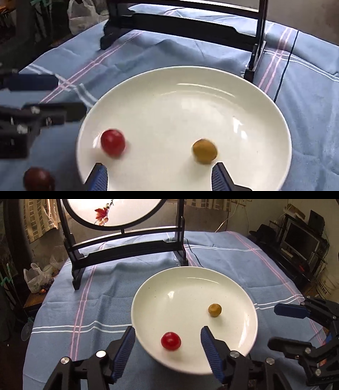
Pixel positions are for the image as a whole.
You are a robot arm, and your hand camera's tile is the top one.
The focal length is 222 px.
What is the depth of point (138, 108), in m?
0.322
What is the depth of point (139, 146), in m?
0.273
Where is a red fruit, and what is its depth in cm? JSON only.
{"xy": [112, 142], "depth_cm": 25.1}
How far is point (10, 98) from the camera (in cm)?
38.1
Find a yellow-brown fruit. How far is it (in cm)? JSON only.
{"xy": [204, 151], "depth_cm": 23.5}
